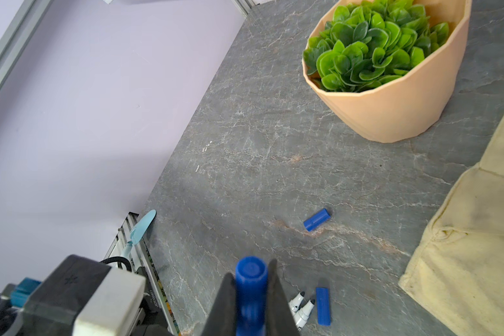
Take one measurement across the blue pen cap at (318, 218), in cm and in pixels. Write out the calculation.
Real span ≈ 3.5 cm
Opposite edges: (305, 227), (328, 212)
Span in pixels = √((328 - 305)² + (227 - 212)²) = 27 px
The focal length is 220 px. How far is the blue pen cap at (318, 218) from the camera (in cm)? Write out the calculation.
Distance = focal length × real span / span in pixels = 220 × 3.5 / 27 = 28.5 cm
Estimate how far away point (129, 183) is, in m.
0.650
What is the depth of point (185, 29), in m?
0.608
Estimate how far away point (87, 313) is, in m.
0.104
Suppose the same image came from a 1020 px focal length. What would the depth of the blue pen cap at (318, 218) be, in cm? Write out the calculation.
Distance = focal length × real span / span in pixels = 1020 × 3.5 / 27 = 132.2 cm
